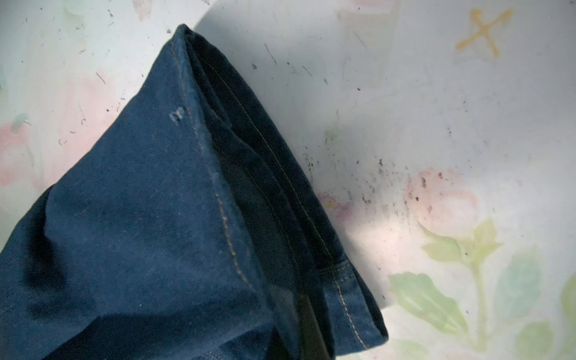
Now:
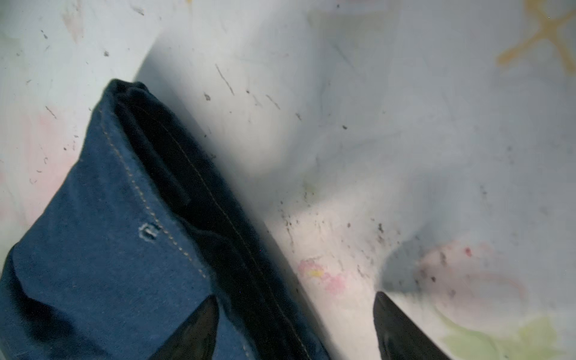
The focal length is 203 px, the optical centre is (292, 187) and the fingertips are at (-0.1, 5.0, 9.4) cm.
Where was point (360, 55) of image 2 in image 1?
[372, 41]
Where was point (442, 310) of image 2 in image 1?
[423, 223]
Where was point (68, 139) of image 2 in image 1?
[113, 101]
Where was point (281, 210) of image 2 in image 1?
[305, 154]
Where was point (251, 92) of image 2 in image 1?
[290, 64]
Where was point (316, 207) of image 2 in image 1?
[333, 149]
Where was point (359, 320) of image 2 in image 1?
[361, 240]
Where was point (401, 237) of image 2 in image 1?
[395, 168]
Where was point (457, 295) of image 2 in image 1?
[433, 210]
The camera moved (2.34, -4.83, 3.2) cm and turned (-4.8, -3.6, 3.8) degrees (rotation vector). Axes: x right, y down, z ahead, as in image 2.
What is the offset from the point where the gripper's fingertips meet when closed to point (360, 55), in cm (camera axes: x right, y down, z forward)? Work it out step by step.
In image 1: (372, 41)
Lens distortion: small, but non-square pixels can throw off triangulation
Depth ≈ 8.5 cm
Right of the camera ≈ 2.8 cm
Down from the camera ≈ -5.2 cm
Offset = (right, down, depth) − fingertips = (2.8, -5.2, 8.5) − (-0.1, 5.0, 9.4) = (2.9, -10.2, -0.9) cm
Between the fingers? no
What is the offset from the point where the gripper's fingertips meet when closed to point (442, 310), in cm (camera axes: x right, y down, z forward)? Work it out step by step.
In image 1: (423, 223)
Lens distortion: small
Without the rotation = (423, 223) rotated by (4.8, 3.6, -3.8) degrees = (442, 197)
Parallax in y = 197 − 310 = -113 px
Pixels from centre = 197 − 187 = 10 px
Depth = (focal length × move down − pixels from centre × move ahead) / parallax = (203 × (-4.83) − 10 × 3.2) / (-113) = (-980.49 − 32) / (-113) = -1012.49 / (-113) = 9.0 cm
Right of the camera ≈ 6.6 cm
Down from the camera ≈ 5.1 cm
Offset = (right, down, depth) − fingertips = (6.6, 5.1, 9.0) − (-0.1, 5.0, 9.4) = (6.7, 0.1, -0.4) cm
Between the fingers? no
